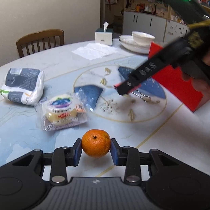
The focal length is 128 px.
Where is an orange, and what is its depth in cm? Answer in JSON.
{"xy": [96, 145], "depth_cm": 13.5}
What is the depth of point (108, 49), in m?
0.535
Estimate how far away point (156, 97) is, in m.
0.298
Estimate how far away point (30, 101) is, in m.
0.254
